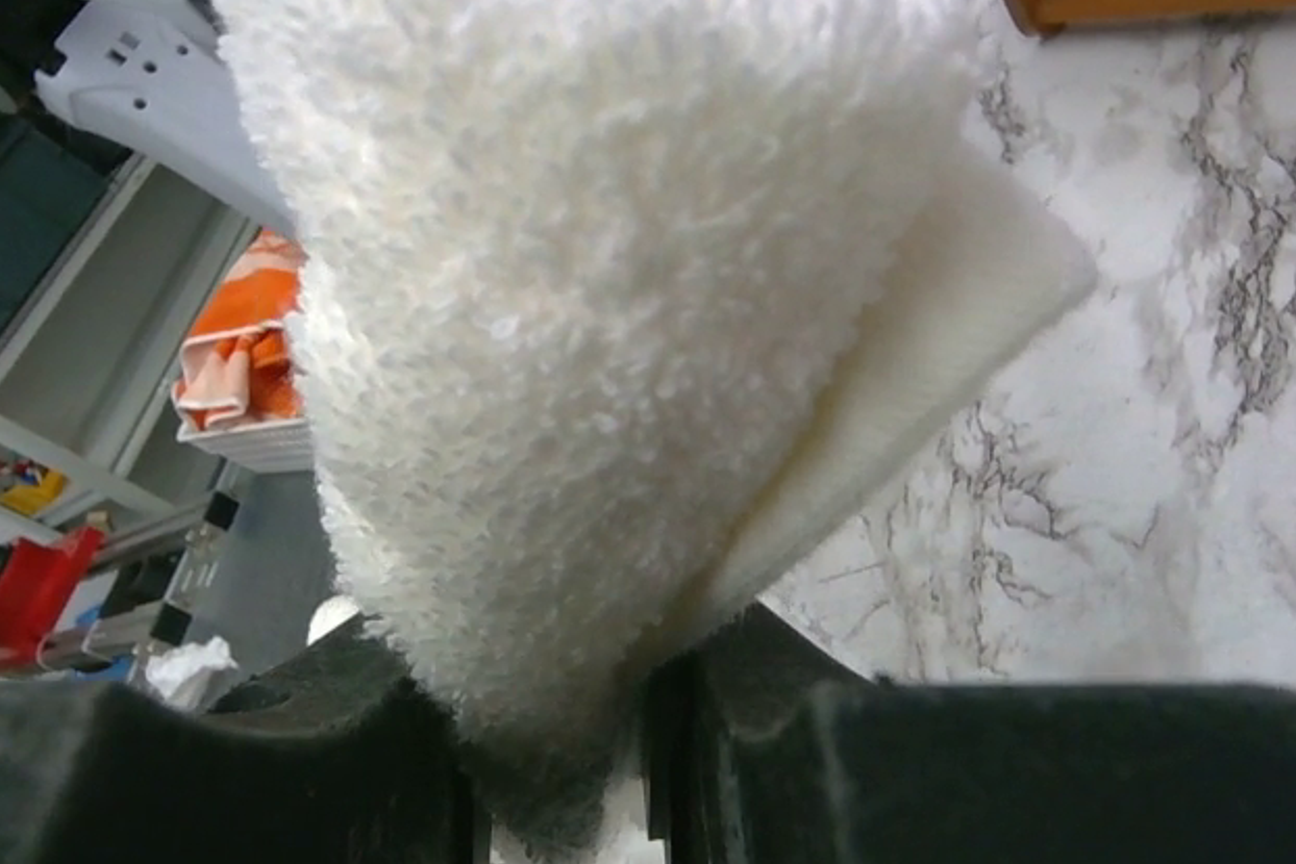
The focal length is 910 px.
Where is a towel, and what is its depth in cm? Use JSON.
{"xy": [234, 386], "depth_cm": 73.8}
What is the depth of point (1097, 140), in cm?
42.4
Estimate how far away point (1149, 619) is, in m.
0.299
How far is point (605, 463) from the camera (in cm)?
6.8
